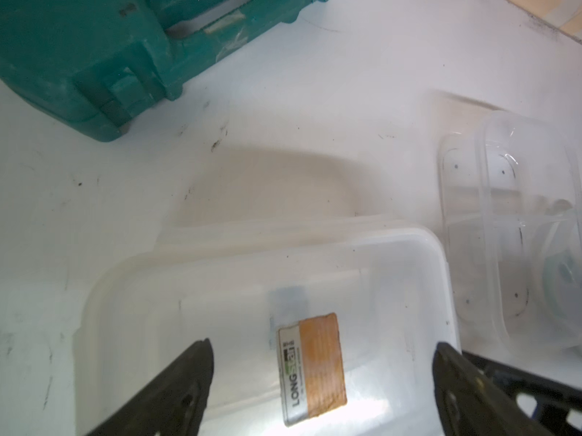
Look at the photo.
For the fingers to point right at the green tool case at pixel column 93, row 59, the wrist-cam view says move up.
The off-center distance of the green tool case at pixel column 93, row 59 from the gripper centerline is 4.4 inches left.
Measured along the approach axis, the fingertips are short of the green tool case at pixel column 93, row 59 by 3.0 inches.
